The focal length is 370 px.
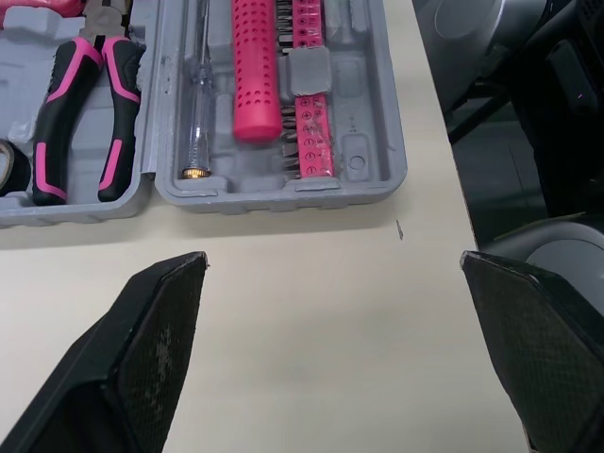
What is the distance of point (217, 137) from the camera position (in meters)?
0.196

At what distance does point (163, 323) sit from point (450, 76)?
0.359m

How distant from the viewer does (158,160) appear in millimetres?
182

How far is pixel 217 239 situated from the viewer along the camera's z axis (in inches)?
7.25

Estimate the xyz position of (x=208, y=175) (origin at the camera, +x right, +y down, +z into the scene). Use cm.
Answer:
(-4.9, -2.6, 18.8)

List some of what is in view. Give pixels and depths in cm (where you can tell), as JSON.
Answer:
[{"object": "clear screwdriver", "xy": [197, 86]}, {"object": "bit strip", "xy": [312, 132], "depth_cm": 19.0}]

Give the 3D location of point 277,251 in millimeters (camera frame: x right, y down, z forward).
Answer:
(-13, 12, 181)

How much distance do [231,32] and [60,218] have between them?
0.447 feet

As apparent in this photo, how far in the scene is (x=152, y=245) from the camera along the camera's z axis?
7.23 inches

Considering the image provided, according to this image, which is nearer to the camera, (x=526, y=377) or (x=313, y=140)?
(x=526, y=377)

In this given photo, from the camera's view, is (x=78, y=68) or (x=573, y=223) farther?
(x=573, y=223)

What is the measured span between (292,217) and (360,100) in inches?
3.01

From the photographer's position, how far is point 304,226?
185mm

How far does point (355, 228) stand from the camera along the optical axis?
18.5cm

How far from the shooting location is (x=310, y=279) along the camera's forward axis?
177 mm

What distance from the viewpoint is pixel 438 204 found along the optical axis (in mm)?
189

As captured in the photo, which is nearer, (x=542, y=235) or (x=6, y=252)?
(x=6, y=252)

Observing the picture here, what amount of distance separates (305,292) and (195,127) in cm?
10.2
